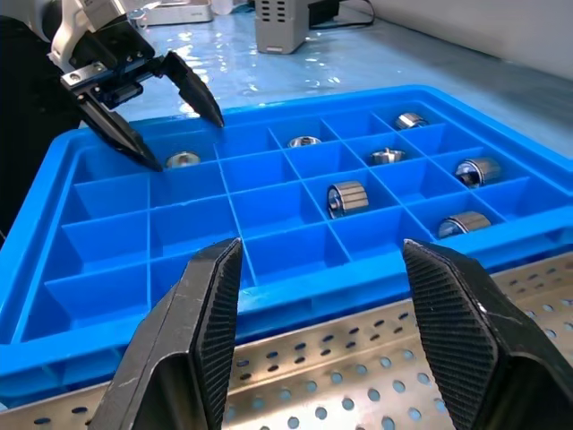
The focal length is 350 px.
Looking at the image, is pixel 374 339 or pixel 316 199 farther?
pixel 316 199

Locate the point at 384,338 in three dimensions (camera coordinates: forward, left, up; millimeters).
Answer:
(200, -58, -69)

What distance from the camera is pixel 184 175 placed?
0.909ft

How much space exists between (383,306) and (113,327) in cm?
12.5

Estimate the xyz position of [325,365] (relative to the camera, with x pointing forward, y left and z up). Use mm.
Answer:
(195, -24, -83)

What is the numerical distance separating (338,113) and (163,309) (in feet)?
1.01

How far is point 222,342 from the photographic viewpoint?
7.6cm

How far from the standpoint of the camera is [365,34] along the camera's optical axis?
0.79m

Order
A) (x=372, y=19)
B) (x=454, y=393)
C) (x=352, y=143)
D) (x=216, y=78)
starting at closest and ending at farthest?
1. (x=454, y=393)
2. (x=352, y=143)
3. (x=216, y=78)
4. (x=372, y=19)

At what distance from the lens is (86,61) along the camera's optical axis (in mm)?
253

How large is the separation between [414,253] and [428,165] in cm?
20.6

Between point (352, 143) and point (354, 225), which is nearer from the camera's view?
point (354, 225)

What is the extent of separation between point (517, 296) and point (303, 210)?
0.489 feet

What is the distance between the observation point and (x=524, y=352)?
59mm

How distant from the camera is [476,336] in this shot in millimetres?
66

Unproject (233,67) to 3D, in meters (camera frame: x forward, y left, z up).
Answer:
(0.617, 0.086, 0.261)

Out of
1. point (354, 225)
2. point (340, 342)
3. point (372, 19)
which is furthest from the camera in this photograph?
point (372, 19)

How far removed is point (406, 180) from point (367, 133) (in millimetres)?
91

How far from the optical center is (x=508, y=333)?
0.06 metres

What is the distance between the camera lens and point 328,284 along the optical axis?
0.540 feet

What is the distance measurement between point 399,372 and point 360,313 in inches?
1.94

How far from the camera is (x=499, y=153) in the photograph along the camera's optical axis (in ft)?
0.90
